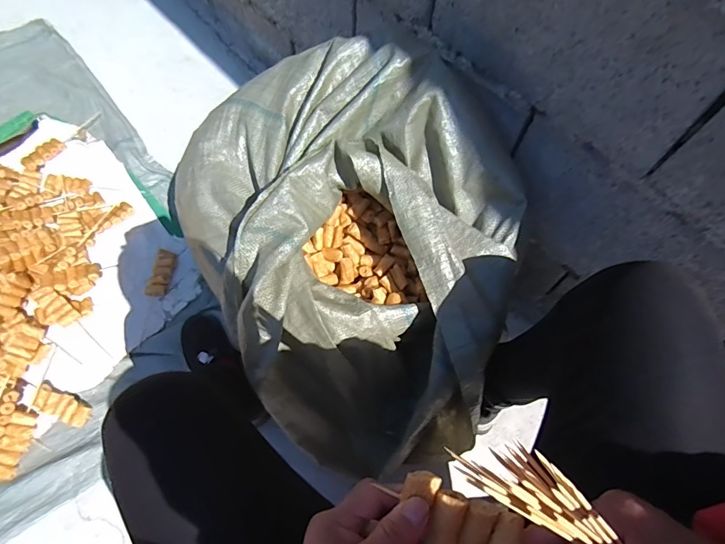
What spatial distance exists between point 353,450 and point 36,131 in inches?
42.59

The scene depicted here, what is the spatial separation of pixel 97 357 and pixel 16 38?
110.8 cm

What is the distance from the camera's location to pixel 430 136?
64.3 centimetres

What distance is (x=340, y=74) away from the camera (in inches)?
26.83

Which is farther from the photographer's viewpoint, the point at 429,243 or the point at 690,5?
the point at 429,243

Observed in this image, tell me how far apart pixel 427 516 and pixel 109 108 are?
1249mm

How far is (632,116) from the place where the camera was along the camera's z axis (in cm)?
53.5

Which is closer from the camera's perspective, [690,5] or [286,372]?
[690,5]

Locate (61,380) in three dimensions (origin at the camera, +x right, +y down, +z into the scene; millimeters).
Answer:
(-569, 204, 752)

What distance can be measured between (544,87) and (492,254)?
0.780 feet

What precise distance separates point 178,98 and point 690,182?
45.35 inches

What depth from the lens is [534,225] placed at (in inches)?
29.52

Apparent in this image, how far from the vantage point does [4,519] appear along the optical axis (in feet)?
2.173

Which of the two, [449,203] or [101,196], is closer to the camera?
[449,203]

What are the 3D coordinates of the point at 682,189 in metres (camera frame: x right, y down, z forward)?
(0.382, -0.098, 0.531)

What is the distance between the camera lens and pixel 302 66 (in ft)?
2.294

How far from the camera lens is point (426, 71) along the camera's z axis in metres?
0.632

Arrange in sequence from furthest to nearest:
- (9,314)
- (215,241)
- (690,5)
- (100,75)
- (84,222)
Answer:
(100,75) > (84,222) > (9,314) > (215,241) > (690,5)

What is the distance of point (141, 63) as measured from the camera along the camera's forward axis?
1205 millimetres

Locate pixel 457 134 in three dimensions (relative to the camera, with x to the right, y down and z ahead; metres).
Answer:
(0.135, -0.197, 0.623)

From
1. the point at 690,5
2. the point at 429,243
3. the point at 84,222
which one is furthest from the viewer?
the point at 84,222

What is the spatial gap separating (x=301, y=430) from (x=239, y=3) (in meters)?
1.113

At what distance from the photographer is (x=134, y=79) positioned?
117.3cm
